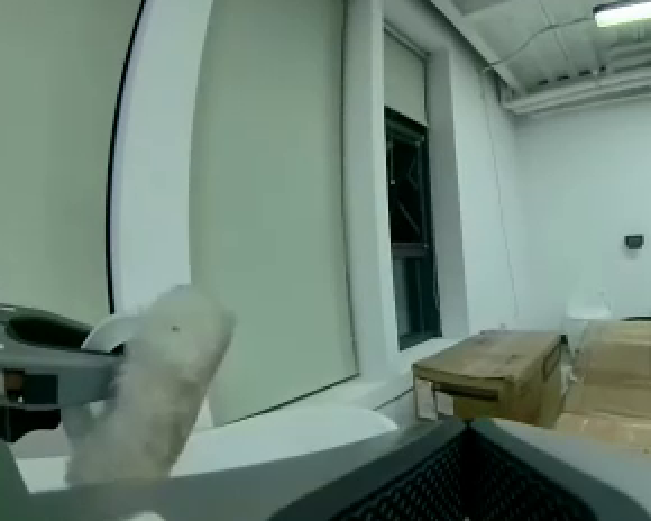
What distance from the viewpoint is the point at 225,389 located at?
49.37 inches

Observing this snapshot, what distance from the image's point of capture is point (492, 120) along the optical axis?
2.502 metres

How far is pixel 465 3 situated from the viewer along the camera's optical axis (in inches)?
72.38

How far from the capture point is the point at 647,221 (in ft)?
6.499

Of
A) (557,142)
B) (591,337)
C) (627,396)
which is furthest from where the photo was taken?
(557,142)

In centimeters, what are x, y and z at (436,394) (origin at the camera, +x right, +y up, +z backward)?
(40.3, -53.1, -123.5)

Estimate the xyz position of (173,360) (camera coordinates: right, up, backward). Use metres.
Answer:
(-0.089, -0.055, -0.201)

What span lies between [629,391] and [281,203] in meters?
1.459

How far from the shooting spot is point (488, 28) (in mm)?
2085

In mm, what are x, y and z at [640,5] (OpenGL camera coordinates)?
(1666, 1591, -1114)

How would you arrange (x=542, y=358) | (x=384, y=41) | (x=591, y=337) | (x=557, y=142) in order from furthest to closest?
(x=557, y=142) > (x=384, y=41) > (x=542, y=358) > (x=591, y=337)

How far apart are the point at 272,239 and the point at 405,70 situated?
60.01 inches

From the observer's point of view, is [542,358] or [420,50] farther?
[420,50]

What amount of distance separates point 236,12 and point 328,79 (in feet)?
1.766

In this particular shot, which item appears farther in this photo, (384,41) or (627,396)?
(384,41)

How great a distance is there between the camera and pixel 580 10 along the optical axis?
1644 millimetres

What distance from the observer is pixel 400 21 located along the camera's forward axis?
6.281ft

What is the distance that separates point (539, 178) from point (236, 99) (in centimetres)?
273.4

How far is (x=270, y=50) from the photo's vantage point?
4.731ft

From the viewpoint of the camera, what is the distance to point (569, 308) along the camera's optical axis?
2.318m

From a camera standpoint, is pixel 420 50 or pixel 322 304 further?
pixel 420 50

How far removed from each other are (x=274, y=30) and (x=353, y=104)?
504mm

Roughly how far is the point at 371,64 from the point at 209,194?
0.988 m
